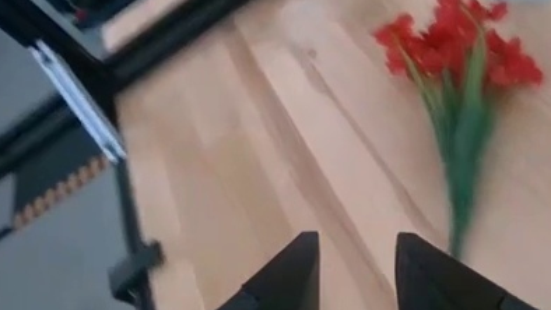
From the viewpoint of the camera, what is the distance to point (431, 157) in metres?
0.343

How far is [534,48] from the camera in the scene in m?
0.349

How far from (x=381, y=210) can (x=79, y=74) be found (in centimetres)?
41.5

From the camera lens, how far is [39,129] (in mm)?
629

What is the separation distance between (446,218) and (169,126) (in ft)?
1.083

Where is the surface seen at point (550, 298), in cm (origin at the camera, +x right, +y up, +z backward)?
(16.5, -8.6, -25.3)

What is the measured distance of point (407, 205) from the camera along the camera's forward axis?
332 millimetres

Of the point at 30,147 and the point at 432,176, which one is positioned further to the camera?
the point at 30,147

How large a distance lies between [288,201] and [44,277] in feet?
5.834

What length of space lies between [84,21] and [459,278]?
2.855m

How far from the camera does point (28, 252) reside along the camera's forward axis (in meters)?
1.991

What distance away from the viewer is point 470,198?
302mm

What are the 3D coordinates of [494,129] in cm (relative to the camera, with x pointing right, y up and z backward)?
(16.6, 2.0, -32.9)

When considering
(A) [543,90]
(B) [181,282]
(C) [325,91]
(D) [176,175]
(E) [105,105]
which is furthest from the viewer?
(E) [105,105]

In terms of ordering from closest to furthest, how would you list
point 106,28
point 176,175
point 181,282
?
point 181,282, point 176,175, point 106,28

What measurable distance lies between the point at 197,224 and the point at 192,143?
4.00 inches

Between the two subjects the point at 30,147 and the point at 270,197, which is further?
the point at 30,147

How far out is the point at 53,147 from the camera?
624mm

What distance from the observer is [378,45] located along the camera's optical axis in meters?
0.435

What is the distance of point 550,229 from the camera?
27.4 cm

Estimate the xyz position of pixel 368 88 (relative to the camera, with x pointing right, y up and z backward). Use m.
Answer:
(0.086, 0.061, -0.412)

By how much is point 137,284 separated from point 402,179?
0.838 feet

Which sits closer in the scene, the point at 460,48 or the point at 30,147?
the point at 460,48
